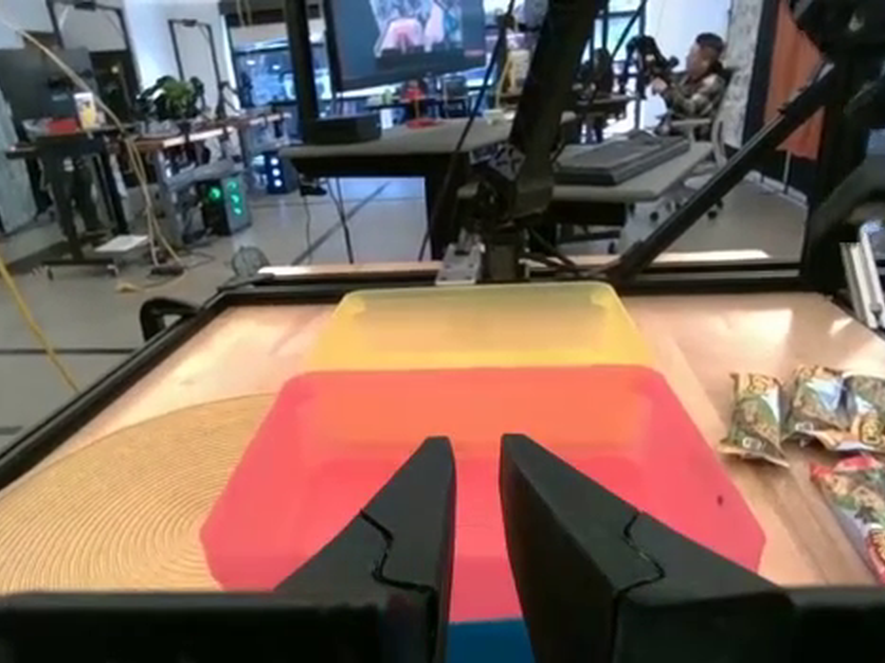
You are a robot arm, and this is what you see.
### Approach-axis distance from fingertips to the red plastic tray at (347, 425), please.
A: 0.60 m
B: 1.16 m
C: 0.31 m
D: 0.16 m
C

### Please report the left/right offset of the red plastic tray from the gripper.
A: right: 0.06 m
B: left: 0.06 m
B

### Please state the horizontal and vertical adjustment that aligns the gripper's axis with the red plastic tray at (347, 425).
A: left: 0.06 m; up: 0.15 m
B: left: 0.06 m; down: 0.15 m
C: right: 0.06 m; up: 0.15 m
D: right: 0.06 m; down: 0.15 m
B

